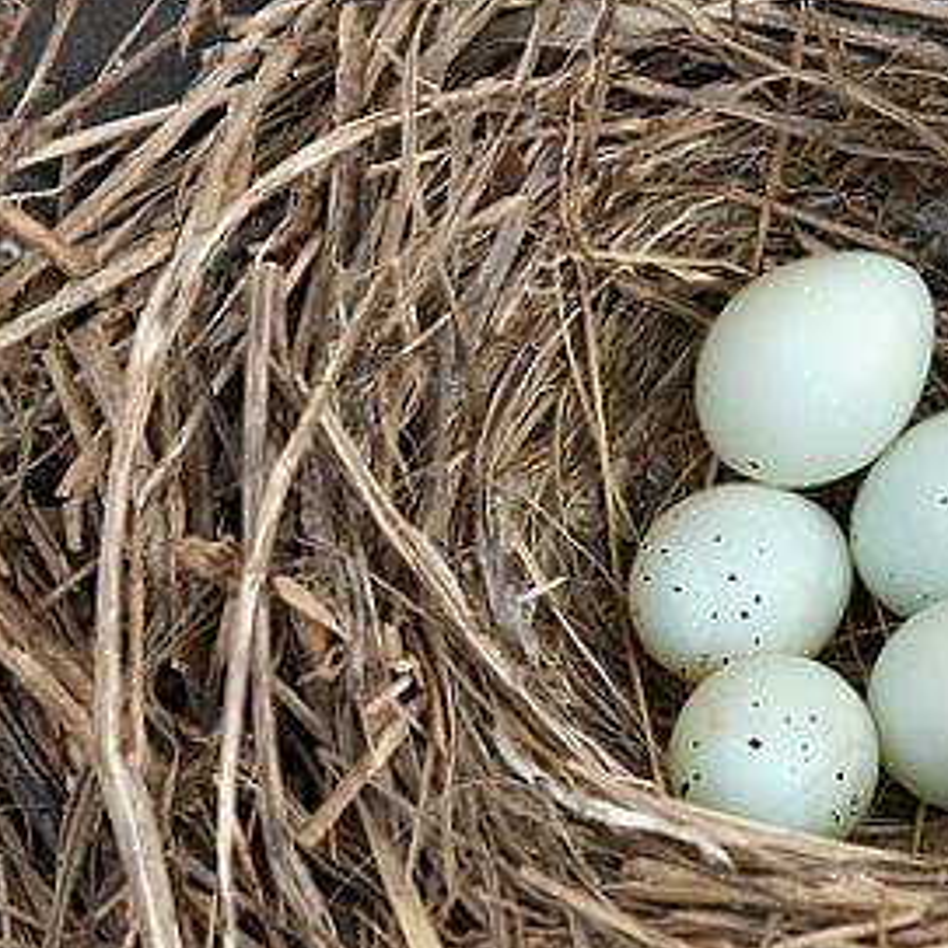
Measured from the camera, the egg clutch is 12.0 in away.
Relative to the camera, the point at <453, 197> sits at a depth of 11.4 in.
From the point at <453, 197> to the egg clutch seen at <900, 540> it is 1.9 in.
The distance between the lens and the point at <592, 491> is 12.4 in.
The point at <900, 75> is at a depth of 11.8 in.
